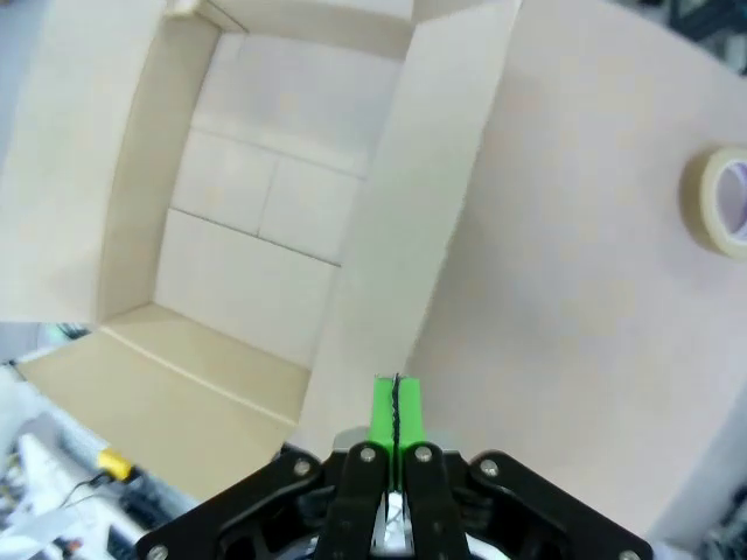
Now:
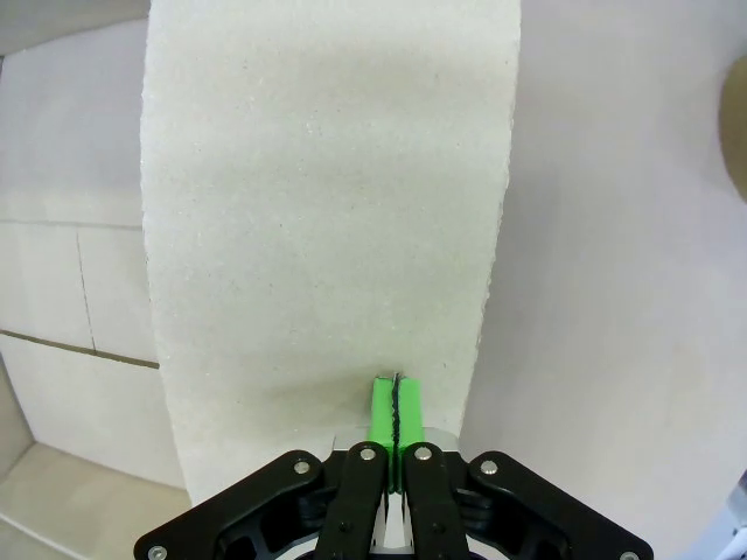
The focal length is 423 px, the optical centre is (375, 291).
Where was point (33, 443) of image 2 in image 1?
[149, 303]
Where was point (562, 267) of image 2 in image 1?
[563, 251]
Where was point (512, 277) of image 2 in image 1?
[533, 249]
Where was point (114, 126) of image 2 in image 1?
[329, 105]
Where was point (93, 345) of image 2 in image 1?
[257, 232]
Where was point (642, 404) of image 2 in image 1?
[606, 366]
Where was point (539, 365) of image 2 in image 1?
[540, 311]
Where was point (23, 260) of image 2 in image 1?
[224, 164]
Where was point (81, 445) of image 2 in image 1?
[202, 308]
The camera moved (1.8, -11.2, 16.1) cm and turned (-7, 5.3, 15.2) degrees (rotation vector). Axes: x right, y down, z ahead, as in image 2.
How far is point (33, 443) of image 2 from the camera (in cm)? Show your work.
Same point in image 1: (149, 303)
Lens distortion: too large to triangulate
Depth: about 29.3 cm
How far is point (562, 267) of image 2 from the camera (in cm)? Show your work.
Same point in image 1: (563, 251)
Lens distortion: too large to triangulate
Depth: about 22.3 cm
